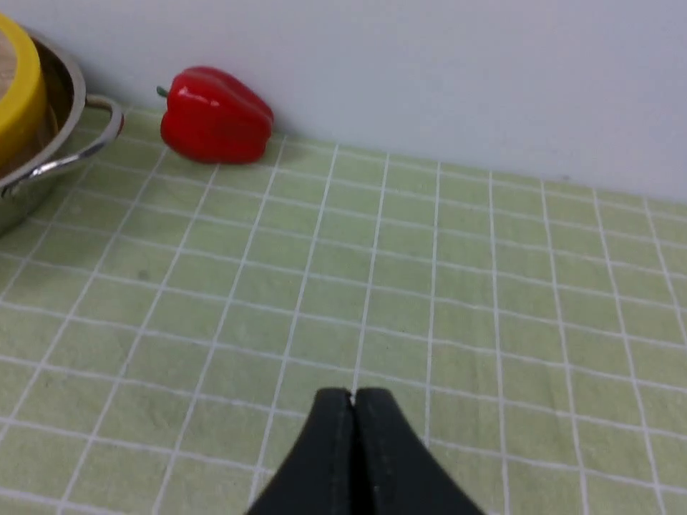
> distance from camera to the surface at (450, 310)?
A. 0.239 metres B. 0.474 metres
B
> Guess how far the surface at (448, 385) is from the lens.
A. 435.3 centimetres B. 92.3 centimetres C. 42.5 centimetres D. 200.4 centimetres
C
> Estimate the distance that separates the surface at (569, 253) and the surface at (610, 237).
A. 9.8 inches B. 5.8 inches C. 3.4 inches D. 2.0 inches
D
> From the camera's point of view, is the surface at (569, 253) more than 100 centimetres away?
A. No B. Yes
A
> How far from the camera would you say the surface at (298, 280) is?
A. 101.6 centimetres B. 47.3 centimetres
B
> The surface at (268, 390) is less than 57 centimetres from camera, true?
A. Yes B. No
A
